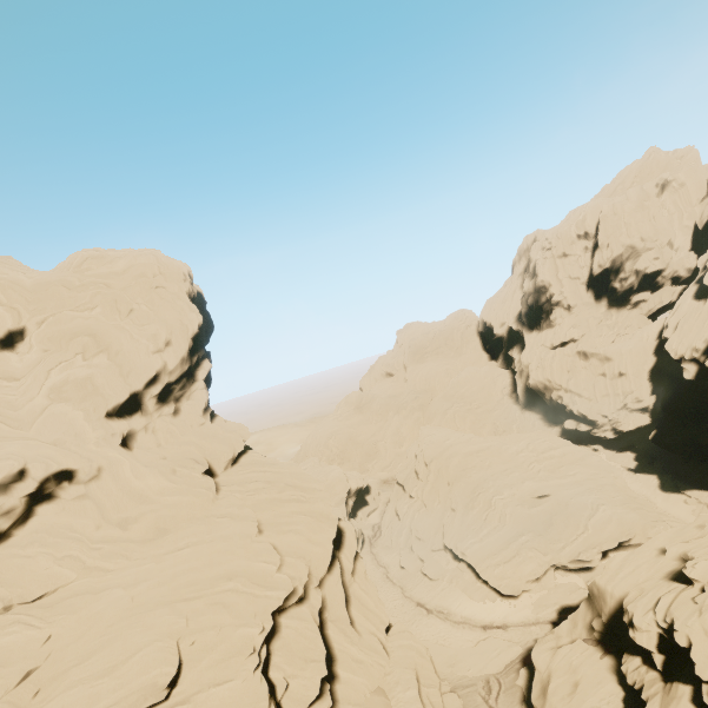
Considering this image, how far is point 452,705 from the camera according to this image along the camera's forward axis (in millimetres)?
27763

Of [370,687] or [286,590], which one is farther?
[370,687]

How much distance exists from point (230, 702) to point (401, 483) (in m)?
41.1

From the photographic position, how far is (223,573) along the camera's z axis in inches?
878

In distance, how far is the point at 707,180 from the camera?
205ft

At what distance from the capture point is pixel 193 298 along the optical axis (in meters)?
37.3

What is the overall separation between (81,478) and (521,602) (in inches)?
1552

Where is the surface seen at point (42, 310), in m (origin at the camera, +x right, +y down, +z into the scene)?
(-23.82, -3.33, 28.88)

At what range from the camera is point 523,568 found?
123ft

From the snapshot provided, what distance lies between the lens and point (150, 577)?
71.9 ft

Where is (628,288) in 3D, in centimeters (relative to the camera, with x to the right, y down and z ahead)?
(4702, -1128, 6436)

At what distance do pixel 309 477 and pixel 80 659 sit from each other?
17133 millimetres

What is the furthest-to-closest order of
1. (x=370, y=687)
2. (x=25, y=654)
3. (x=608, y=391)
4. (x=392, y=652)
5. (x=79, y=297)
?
(x=608, y=391) → (x=79, y=297) → (x=392, y=652) → (x=370, y=687) → (x=25, y=654)

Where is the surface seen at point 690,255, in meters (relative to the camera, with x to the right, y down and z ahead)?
(55.73, -16.35, 62.08)

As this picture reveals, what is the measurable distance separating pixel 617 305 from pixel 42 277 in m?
81.5

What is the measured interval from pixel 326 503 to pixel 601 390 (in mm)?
52952

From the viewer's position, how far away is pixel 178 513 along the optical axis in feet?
83.6

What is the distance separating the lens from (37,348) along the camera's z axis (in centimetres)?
2799

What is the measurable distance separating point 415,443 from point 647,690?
43.8 m

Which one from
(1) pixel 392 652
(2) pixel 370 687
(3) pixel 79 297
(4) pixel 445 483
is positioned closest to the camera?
(2) pixel 370 687

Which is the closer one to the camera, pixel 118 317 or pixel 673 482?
pixel 118 317

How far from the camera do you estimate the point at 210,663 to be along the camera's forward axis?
1872 centimetres

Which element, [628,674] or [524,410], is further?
[524,410]
